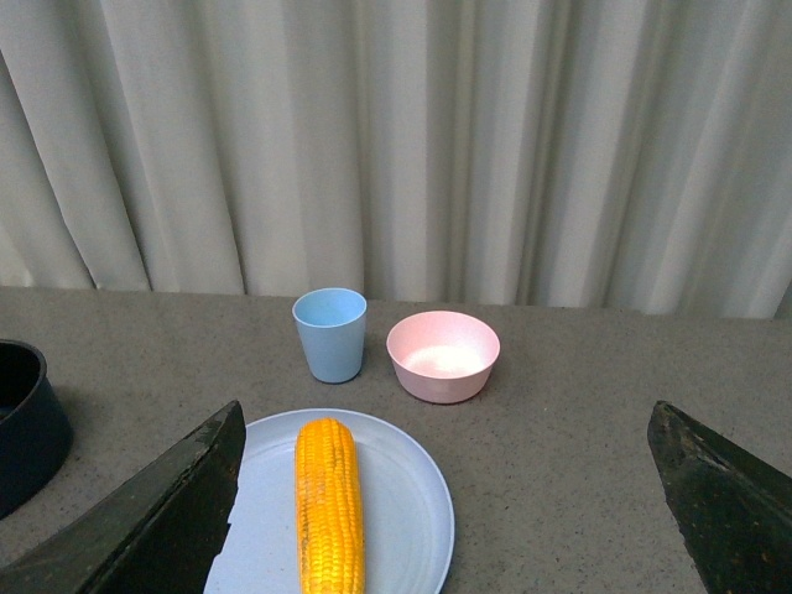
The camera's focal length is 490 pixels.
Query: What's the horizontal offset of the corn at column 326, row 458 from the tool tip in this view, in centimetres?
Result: 6.2 centimeters left
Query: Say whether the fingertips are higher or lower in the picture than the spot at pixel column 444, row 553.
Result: Higher
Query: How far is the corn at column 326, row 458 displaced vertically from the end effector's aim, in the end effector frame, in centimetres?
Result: 22.1 centimeters down
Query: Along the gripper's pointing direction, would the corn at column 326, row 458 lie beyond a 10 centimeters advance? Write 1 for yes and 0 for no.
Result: 1
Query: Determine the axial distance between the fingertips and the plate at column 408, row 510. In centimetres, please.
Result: 17.8 centimeters
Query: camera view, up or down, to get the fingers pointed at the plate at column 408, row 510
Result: Down
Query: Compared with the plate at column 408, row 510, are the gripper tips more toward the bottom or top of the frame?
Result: Top
